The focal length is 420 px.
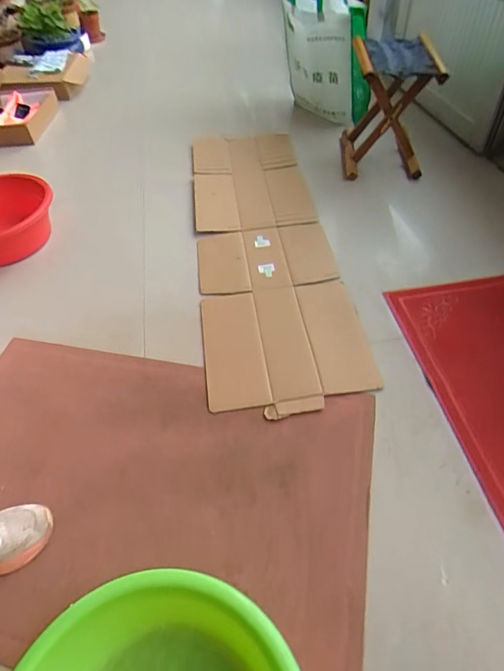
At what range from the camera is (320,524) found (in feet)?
2.390

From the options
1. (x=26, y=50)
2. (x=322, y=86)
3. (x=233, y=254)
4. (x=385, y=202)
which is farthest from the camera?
(x=26, y=50)

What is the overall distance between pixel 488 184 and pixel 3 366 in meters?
1.430

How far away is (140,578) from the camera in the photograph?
0.576 meters

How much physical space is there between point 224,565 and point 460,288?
818 millimetres

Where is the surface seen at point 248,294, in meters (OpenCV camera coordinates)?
(-0.008, -0.105, 1.078)

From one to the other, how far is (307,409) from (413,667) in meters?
0.431

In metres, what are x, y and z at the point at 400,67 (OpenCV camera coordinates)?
(0.430, -0.777, 1.232)

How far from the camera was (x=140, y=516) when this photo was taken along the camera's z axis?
74.7cm

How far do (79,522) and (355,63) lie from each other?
155.8 cm

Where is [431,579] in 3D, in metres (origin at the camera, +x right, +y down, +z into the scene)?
(0.290, 0.395, 0.688)

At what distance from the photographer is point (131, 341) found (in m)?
1.141

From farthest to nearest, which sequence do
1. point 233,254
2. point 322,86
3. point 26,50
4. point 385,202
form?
point 26,50, point 322,86, point 385,202, point 233,254

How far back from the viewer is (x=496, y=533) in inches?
27.54

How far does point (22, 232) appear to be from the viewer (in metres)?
1.226

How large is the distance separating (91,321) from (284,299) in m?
0.559

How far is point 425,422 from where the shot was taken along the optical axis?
82.1 cm

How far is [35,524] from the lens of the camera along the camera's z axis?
712 mm

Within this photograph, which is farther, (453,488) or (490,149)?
(490,149)

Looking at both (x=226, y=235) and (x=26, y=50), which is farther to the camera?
(x=26, y=50)

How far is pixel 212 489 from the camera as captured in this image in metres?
0.766

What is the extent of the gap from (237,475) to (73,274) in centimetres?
85.6

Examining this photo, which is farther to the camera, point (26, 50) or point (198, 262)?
point (26, 50)
